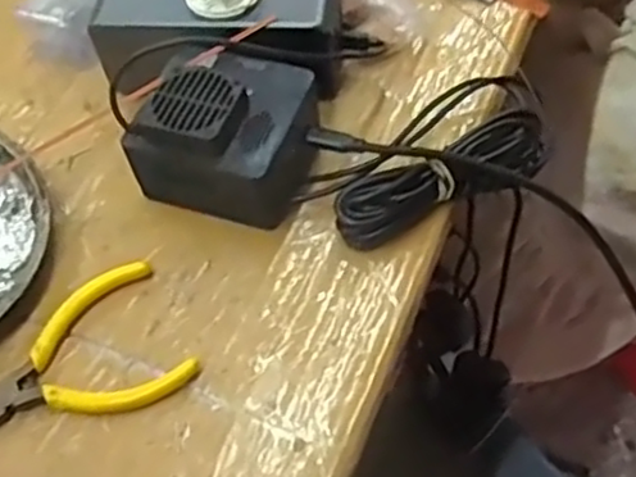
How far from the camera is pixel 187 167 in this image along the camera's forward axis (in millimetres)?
384

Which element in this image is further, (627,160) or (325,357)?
(627,160)

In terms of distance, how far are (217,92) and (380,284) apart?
119 mm

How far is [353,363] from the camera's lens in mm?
360

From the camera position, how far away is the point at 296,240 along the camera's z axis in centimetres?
39.9

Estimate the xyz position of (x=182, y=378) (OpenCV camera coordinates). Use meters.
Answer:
(-0.061, 0.063, 0.360)

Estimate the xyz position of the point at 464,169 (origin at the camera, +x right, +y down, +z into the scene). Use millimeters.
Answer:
(71, -33, 391)

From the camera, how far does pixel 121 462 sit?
344 millimetres

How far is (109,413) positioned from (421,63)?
0.842ft

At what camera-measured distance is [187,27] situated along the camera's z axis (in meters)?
0.417

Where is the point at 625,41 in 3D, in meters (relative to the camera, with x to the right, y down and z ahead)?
(0.263, -0.169, 0.690)

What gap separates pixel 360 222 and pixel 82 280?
0.139 meters

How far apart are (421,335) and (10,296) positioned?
318mm

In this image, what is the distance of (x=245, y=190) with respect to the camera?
0.383 metres

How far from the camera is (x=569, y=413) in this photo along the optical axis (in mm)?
1103

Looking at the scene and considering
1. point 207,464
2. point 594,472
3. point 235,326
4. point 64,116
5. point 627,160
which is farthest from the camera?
point 594,472

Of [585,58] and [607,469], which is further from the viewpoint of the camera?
[607,469]

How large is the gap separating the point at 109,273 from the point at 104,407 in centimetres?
6.4

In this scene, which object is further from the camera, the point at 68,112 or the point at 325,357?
the point at 68,112

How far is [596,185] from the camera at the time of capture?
0.690 m

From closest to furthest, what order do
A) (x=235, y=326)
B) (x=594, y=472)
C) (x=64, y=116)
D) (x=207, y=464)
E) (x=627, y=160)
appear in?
(x=207, y=464), (x=235, y=326), (x=64, y=116), (x=627, y=160), (x=594, y=472)

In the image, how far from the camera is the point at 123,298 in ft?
1.275
